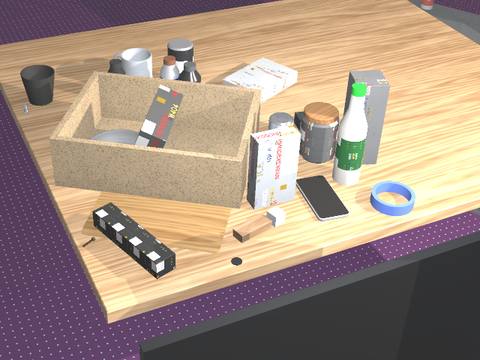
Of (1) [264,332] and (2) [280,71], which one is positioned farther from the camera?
(2) [280,71]

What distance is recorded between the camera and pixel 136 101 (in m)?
1.789

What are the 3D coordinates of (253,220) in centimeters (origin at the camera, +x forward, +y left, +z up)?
(150.8, -2.6, -8.1)

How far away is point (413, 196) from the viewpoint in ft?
5.202

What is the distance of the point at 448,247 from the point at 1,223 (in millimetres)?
1886

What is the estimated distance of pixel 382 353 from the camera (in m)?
1.360

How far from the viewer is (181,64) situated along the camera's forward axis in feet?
6.255

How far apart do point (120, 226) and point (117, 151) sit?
17.0cm

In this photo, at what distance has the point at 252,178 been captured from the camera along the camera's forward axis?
5.035ft

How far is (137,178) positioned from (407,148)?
2.145 feet

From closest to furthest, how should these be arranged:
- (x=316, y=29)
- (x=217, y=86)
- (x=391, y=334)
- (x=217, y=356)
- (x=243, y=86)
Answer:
(x=217, y=356) < (x=391, y=334) < (x=217, y=86) < (x=243, y=86) < (x=316, y=29)

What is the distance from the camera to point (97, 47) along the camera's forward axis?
7.019 ft

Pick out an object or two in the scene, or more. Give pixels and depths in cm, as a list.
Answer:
- cube (276, 216): 150.6 cm
- box (134, 240): 141.1 cm

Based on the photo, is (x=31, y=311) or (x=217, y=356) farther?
(x=31, y=311)

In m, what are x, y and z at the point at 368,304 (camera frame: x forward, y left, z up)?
(1.252, -0.215, -0.209)

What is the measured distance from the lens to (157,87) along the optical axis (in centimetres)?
175.8

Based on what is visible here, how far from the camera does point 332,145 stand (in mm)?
1692

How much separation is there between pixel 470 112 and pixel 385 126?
9.75 inches
